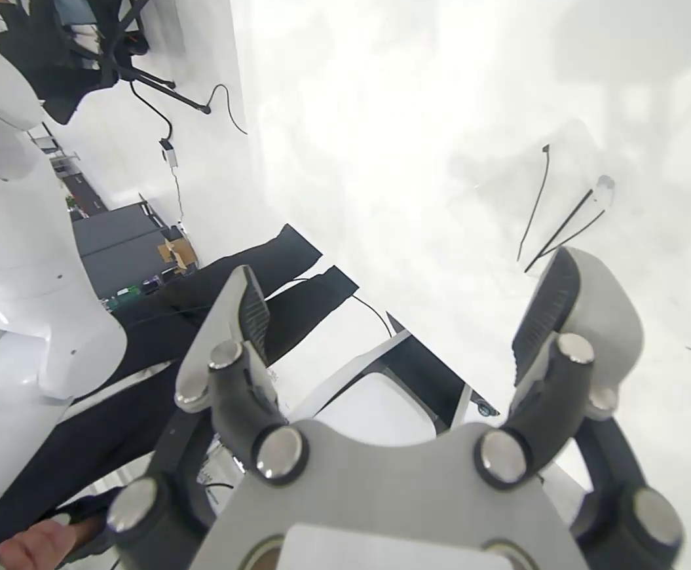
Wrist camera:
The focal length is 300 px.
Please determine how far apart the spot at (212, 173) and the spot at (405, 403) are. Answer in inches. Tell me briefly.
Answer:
My estimate is 107.5 inches.
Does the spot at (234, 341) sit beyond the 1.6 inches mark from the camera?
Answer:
Yes.
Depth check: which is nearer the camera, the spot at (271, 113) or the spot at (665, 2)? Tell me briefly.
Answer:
The spot at (665, 2) is the nearer one.
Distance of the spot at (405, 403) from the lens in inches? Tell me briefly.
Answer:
Its depth is about 18.0 inches.
